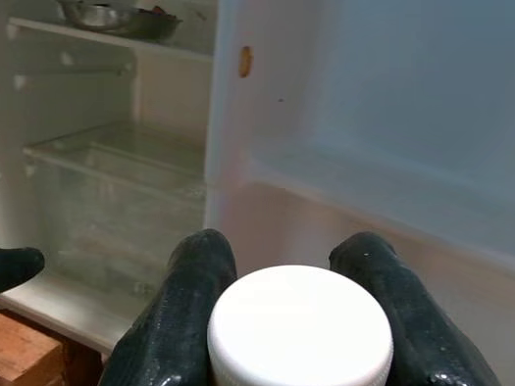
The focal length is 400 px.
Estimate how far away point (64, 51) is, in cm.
61.1
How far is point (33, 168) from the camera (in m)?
0.621
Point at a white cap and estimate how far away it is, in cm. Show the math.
Location: (300, 348)
Edge pixels: (212, 364), (389, 364)
Apparent size = 389 - 212 = 177 px
Actual size ≈ 2.6 cm
Distance = focal length * actual size / apparent size = 400 * 2.6 / 177 = 5.9 cm
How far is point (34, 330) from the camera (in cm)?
62.7
